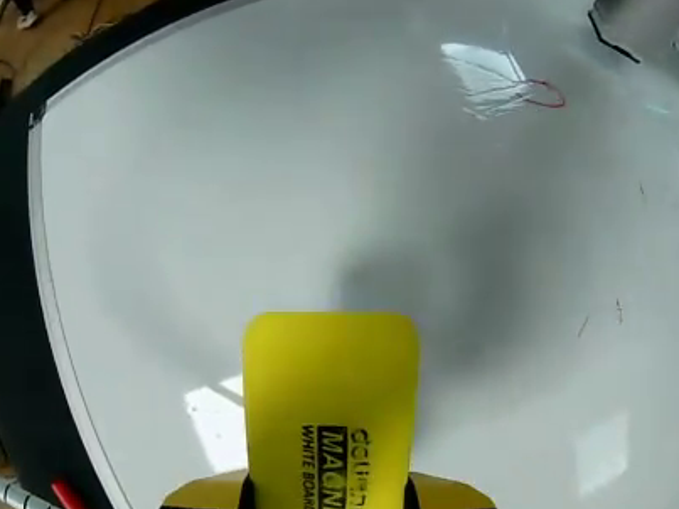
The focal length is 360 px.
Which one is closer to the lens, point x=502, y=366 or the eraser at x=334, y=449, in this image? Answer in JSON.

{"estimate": "eraser at x=334, y=449"}

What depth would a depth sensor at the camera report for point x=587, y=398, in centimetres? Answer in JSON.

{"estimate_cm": 17.9}

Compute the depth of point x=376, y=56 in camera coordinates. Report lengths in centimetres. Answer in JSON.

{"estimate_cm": 21.4}

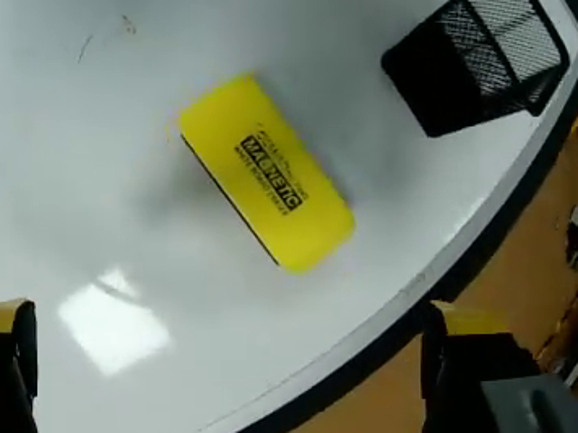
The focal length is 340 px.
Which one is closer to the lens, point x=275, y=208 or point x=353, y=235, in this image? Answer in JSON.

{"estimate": "point x=275, y=208"}

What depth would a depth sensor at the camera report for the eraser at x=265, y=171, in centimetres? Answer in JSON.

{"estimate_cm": 17.8}

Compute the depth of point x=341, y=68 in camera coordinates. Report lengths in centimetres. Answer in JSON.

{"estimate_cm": 21.4}

